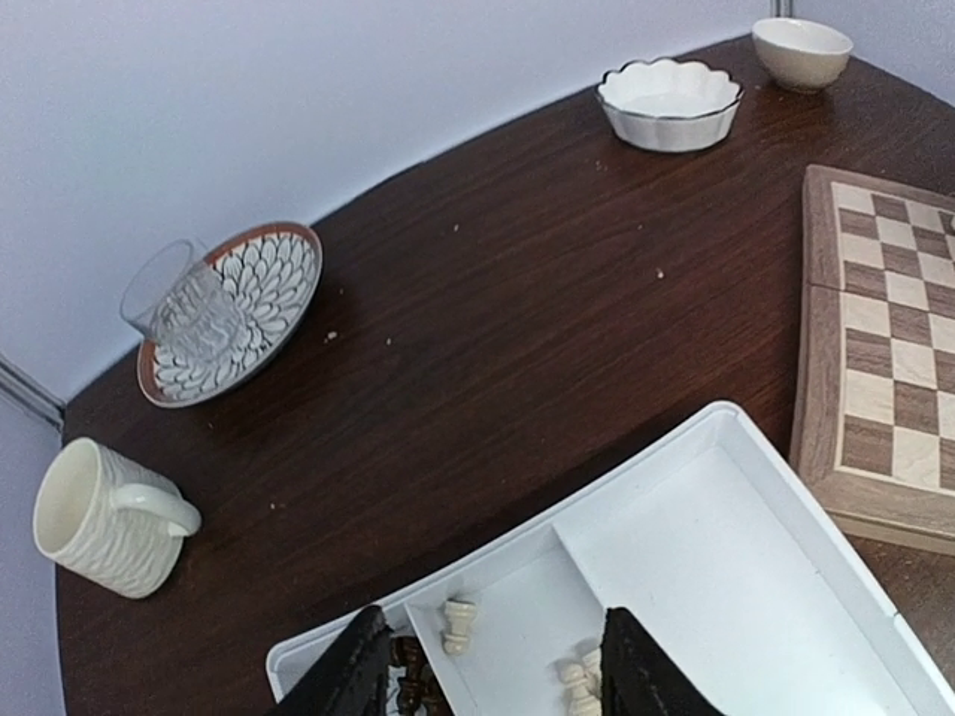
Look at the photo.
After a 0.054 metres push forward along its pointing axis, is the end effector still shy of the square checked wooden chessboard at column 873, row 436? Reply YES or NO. YES
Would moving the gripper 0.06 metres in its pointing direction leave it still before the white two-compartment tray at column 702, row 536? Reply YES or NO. YES
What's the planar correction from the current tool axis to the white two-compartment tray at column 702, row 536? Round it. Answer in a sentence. Aligning the claw with the white two-compartment tray at column 702, row 536 in the gripper's frame takes 0.10 metres right and 0.08 metres down.
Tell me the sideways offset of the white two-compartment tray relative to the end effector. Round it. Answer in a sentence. Centering the tool tip on the white two-compartment tray calls for a sideways translation of 0.10 metres right.
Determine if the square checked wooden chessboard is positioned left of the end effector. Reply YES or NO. NO
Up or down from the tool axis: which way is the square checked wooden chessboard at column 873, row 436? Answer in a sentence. In the tool frame, the vertical direction toward the square checked wooden chessboard at column 873, row 436 is down.
